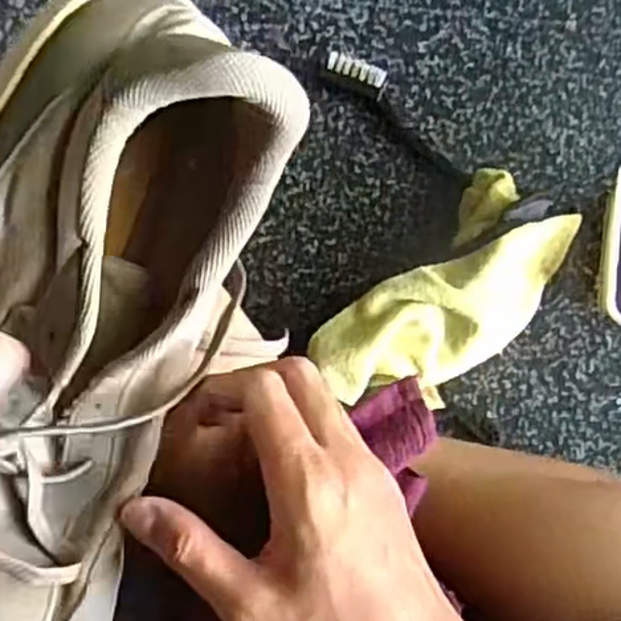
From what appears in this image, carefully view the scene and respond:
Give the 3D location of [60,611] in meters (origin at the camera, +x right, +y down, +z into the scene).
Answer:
(-0.096, 0.117, 0.326)

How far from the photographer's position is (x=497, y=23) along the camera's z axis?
55.7 centimetres

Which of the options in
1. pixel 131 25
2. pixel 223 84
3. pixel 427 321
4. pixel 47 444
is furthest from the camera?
pixel 427 321

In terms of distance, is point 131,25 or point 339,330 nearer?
point 131,25

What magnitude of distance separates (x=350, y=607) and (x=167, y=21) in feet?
0.73

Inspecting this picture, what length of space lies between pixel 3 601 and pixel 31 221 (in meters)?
0.14

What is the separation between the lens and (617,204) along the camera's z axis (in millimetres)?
496

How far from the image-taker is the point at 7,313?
0.986 feet

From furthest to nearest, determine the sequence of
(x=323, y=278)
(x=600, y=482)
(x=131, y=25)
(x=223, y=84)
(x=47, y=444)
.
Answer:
(x=323, y=278) → (x=600, y=482) → (x=47, y=444) → (x=131, y=25) → (x=223, y=84)

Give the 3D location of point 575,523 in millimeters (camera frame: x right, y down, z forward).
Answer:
(138, 111, 418)

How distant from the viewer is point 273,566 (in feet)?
1.05

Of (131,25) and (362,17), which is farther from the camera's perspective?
(362,17)

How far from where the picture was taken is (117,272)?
0.34m

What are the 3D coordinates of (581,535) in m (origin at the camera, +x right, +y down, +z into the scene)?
(0.141, 0.117, 0.414)

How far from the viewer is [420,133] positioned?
0.55m

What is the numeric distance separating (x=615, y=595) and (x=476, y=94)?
0.33 m

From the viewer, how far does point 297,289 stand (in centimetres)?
54.3

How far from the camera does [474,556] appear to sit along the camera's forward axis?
0.44 meters

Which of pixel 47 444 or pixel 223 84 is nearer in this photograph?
pixel 223 84

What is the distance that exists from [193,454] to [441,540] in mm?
158

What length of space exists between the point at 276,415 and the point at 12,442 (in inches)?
3.89

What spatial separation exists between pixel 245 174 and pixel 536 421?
1.003 feet

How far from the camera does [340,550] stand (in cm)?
31.5
